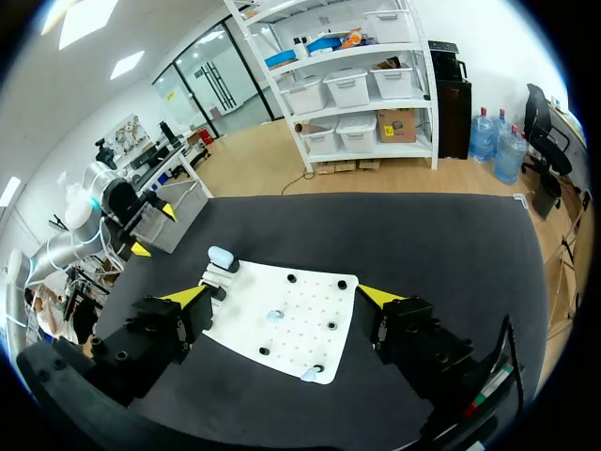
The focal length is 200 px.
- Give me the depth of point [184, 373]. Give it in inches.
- 9in
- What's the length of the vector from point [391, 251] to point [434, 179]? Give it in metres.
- 1.38m
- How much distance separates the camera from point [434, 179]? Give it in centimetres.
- 121cm
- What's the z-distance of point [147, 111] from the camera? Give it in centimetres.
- 341cm
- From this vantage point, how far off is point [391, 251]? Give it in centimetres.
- 27cm
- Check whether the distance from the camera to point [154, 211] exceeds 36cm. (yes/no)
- Yes
